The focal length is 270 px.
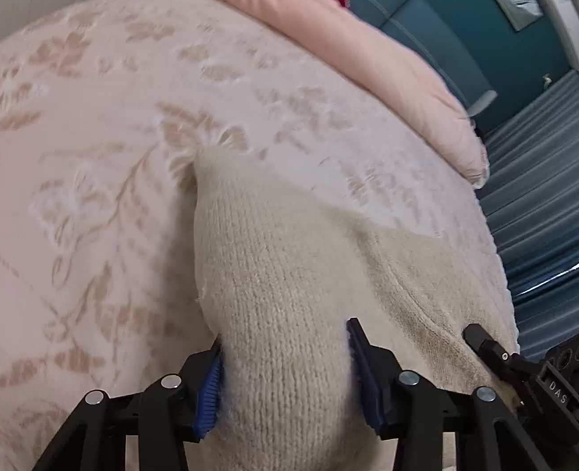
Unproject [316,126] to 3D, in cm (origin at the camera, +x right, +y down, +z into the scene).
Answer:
(4.6, -18.5, 44.1)

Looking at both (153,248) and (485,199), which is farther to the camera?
(485,199)

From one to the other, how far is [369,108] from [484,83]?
1625mm

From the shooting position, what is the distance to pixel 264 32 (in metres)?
0.590

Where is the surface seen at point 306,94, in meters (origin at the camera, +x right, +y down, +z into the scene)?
(0.034, -0.285, 0.499)

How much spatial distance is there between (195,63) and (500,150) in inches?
95.51

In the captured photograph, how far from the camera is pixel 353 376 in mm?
93

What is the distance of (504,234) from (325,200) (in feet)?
6.054

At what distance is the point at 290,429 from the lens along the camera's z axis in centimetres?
7.7

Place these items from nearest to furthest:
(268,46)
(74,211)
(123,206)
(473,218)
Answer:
(74,211), (123,206), (268,46), (473,218)

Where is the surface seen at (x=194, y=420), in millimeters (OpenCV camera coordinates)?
(-27, 51, 60)

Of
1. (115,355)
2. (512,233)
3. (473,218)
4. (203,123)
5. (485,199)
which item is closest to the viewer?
(115,355)

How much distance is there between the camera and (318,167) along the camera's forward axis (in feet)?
1.240

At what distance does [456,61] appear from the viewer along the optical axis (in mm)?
1351

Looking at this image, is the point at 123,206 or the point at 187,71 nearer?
the point at 123,206

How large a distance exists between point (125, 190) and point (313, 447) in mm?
212

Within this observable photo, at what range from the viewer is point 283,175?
1.050ft

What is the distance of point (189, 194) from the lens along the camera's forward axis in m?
0.227

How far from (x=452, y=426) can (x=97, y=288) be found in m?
0.197

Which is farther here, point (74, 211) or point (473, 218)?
point (473, 218)

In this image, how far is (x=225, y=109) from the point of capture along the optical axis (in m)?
0.318

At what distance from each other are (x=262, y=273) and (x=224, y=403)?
6.0cm

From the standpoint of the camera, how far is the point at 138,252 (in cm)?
17.4
